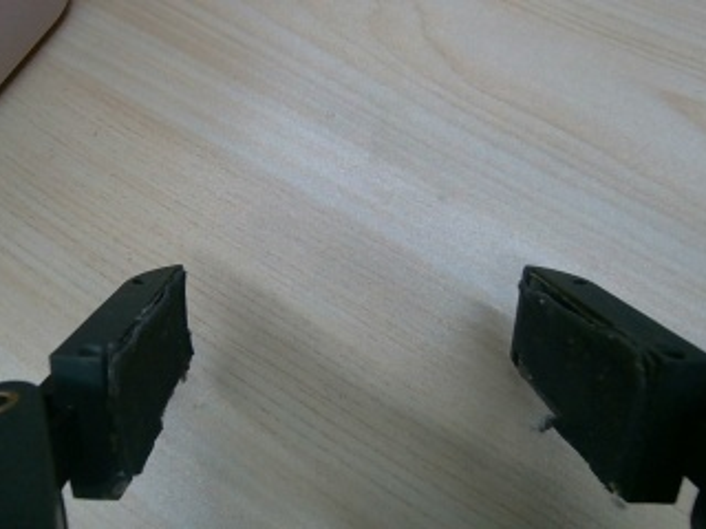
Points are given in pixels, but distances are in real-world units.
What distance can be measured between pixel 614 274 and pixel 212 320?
9.5 centimetres

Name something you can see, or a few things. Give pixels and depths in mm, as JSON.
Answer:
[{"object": "worktop", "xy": [457, 133], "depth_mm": 127}]

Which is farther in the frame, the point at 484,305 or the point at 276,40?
the point at 276,40

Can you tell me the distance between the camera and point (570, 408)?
0.265 ft

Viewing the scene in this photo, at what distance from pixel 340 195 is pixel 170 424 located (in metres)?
0.069

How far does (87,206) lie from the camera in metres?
0.121

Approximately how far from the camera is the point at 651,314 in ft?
0.375

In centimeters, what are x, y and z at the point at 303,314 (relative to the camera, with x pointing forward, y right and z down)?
(11.4, -1.2, 1.2)

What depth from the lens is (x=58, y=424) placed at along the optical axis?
0.059 meters

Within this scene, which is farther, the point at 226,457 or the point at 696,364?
the point at 226,457

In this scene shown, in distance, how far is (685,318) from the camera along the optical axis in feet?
0.374

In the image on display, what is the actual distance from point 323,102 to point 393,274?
51 millimetres

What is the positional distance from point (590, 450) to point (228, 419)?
7.2cm

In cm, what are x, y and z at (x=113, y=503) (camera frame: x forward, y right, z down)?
(9.8, -5.1, 5.1)

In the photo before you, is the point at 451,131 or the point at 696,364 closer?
the point at 696,364

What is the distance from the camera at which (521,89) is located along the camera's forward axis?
13.0 cm

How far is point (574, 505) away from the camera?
0.339 ft

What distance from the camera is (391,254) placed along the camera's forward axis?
11.8 centimetres
